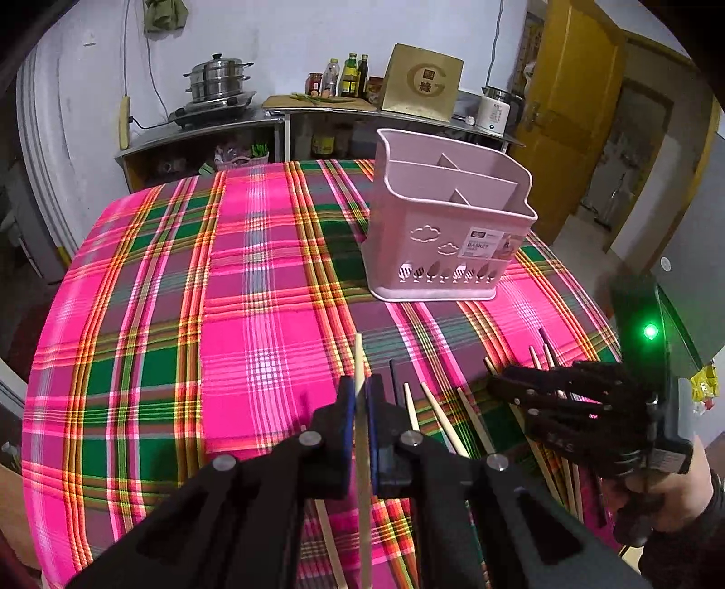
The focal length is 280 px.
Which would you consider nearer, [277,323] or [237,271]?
[277,323]

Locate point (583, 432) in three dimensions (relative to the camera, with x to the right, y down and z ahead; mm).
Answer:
(129, 70, 109)

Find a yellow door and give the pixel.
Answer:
(570,113)

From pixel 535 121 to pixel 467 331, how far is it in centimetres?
146.9

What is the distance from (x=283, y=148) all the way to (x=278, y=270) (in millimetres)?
906

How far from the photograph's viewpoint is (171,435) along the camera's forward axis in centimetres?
15.9

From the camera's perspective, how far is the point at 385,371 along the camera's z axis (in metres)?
0.22

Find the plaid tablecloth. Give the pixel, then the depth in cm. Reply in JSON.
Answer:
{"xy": [181, 317], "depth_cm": 22.4}

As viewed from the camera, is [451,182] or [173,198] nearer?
[451,182]

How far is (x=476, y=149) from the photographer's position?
23.9 cm

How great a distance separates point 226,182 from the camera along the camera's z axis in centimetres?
40.0

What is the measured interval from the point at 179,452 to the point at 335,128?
1434 millimetres

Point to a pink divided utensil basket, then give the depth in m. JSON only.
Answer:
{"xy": [449, 227], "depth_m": 0.210}

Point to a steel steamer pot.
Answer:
[217, 85]

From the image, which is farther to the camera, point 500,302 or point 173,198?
point 173,198

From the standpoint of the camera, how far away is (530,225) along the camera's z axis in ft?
0.69

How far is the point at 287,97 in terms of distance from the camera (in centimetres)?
91.3

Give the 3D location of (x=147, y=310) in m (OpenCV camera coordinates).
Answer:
(-0.213, -0.001, 0.223)

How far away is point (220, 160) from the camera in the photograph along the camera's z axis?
0.91m

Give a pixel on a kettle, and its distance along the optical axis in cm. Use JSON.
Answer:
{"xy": [495, 111], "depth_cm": 88.5}

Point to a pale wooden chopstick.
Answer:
[360,362]

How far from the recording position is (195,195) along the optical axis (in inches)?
14.54

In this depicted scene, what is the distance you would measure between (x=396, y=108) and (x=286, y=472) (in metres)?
1.21
